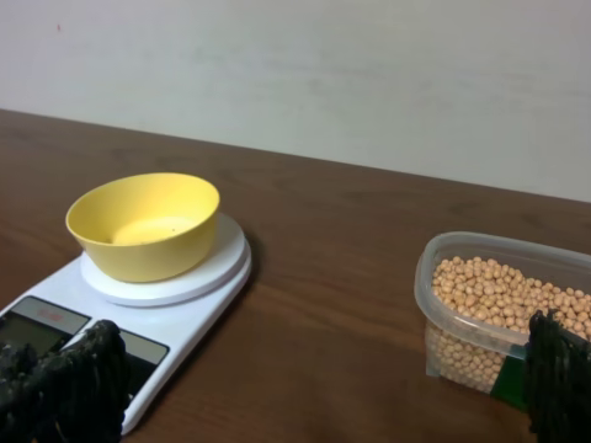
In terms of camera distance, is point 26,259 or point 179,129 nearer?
point 26,259

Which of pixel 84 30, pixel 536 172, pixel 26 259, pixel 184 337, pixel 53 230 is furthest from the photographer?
pixel 84 30

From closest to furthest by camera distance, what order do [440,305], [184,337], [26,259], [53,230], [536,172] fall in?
[440,305], [184,337], [26,259], [53,230], [536,172]

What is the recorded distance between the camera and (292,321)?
13.32 inches

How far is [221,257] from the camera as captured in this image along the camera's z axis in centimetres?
35.3

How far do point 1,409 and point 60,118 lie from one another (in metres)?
0.88

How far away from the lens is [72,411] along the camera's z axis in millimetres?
79

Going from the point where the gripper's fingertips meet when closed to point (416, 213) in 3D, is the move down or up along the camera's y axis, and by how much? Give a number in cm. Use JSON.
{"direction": "up", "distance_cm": 4.4}

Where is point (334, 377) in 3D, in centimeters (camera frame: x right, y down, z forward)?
(2.9, 11.4, 29.0)

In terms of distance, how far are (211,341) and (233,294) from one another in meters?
0.04

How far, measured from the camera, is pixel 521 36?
458 millimetres

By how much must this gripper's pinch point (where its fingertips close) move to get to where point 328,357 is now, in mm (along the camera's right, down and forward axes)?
(20, 70, 211)

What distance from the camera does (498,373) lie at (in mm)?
249

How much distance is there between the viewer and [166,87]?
677 millimetres

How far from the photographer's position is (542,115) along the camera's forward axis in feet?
1.60

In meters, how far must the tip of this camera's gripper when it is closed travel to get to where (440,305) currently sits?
0.18

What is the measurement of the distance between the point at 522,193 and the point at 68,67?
0.79 metres

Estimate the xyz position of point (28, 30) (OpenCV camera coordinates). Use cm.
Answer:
(-46.9, -33.8, 72.7)

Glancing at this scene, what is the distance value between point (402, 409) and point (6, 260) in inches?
15.94

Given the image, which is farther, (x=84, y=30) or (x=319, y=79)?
(x=84, y=30)

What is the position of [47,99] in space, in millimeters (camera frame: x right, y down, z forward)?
(-475, -235, 789)

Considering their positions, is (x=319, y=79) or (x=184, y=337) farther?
(x=319, y=79)

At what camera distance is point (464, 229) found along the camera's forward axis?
458mm

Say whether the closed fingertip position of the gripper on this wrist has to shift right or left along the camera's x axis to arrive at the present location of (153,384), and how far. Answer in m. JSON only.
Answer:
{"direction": "left", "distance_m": 0.098}

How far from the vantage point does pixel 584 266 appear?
29.3cm

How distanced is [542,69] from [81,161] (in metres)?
0.66

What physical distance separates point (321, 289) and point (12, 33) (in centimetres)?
76.3
